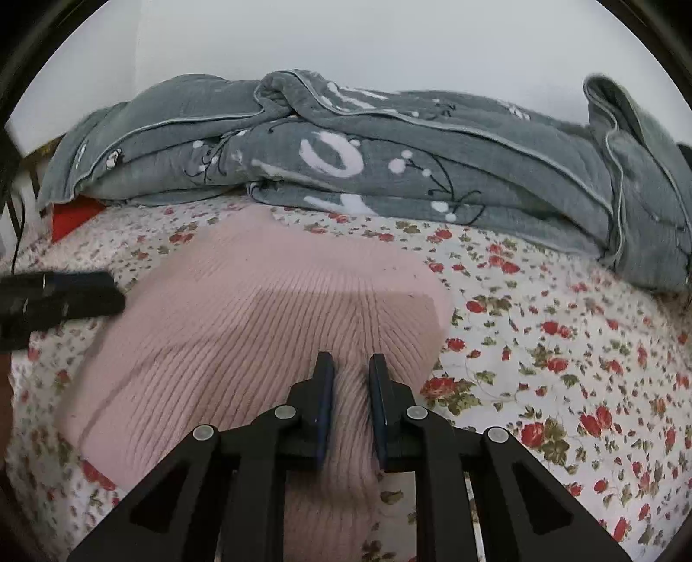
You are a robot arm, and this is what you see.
Could you estimate how far the spot at (215, 393) is from the camera? About 10.4 cm from the camera.
How far from the camera would you say the spot at (391, 432) is? Its depth is about 7.3 cm.
How far away from the viewer does the spot at (448, 226) sit? 32.2 cm, roughly.
Quick check: how far is the spot at (215, 393) from the spot at (448, 226)? Around 31.7 cm, point to point.
Could you estimate how far the spot at (365, 298) is from the camera? About 15.3 cm.
I'd like to know the distance between the spot at (365, 298) and the spot at (391, 432). approx 8.9 cm
